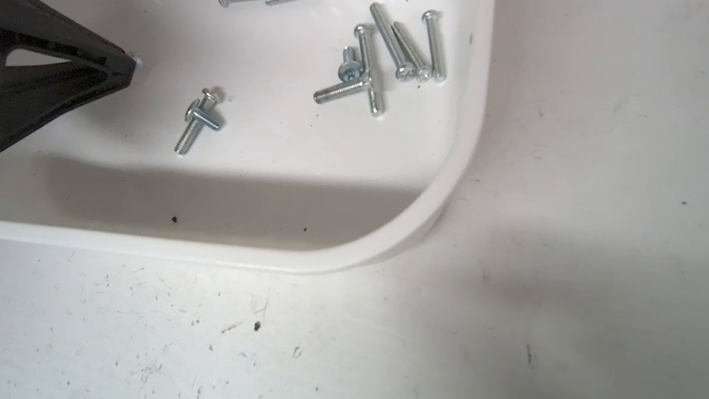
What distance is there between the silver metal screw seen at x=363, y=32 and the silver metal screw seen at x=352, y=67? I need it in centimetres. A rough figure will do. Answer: 2
